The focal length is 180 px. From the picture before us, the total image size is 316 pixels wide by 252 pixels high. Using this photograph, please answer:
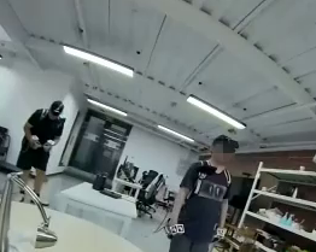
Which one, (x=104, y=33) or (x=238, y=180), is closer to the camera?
(x=104, y=33)

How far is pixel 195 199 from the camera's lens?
5.125 ft

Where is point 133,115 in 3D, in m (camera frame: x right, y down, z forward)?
(-0.699, -0.314, 5.391)

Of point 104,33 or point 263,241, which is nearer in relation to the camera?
point 263,241

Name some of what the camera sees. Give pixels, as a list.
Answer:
- lamp (3, 244)

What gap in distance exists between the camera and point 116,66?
3076 millimetres

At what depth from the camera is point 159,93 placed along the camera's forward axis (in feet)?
14.76

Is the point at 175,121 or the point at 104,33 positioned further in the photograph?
the point at 175,121

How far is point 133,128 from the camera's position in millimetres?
5317

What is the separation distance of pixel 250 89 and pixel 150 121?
3155 mm

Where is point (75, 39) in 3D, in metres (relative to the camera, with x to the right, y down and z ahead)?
(-1.555, -1.684, 3.463)

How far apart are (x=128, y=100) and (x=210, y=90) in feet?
8.98

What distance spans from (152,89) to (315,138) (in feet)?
12.05

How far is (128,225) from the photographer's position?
4.180ft

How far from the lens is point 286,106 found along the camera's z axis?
274.7 cm

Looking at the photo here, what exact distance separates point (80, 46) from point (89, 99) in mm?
1974

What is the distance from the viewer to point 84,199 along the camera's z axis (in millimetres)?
1328

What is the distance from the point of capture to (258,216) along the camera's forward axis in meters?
2.61
